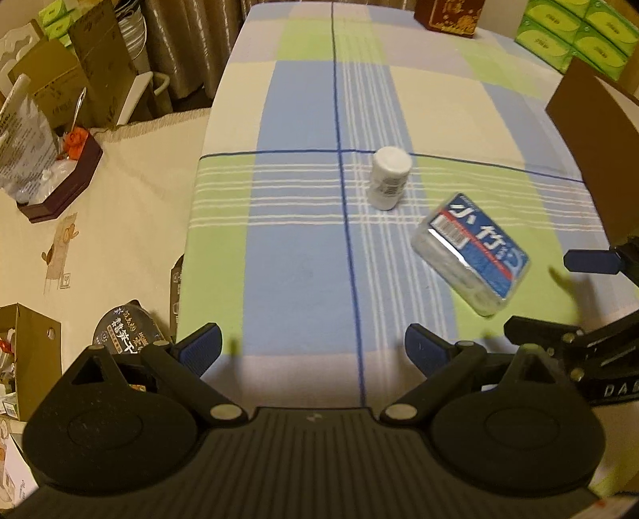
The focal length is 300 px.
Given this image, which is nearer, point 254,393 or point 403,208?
point 254,393

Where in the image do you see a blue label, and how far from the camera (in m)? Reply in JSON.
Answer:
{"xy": [474, 255], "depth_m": 0.182}

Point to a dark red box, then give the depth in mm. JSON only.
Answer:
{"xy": [60, 192], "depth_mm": 511}

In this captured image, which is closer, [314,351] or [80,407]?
[80,407]

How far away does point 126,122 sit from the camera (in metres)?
0.745

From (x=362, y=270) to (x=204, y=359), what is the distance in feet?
0.414

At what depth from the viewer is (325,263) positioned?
0.209 metres

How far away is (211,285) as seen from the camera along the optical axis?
0.199 m

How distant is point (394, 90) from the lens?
0.982ft

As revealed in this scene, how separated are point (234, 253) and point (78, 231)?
0.578m

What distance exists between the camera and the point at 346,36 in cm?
35.8

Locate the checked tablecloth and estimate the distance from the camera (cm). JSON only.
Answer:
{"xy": [295, 259], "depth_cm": 21.0}

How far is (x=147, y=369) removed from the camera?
8.0cm

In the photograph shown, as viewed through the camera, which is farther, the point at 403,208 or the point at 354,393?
the point at 403,208

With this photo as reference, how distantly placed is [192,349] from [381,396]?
120mm

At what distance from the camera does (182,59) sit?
1134 mm

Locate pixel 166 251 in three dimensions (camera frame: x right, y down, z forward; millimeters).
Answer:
(-283, -14, 502)

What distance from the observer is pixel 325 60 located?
0.321m

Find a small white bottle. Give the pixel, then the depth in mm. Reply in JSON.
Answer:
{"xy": [389, 180], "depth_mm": 198}

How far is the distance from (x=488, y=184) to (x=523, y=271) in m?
0.108

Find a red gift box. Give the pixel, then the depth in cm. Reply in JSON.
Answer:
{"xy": [447, 14], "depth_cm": 35.7}

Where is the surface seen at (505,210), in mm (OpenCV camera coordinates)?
(172, -44, 236)
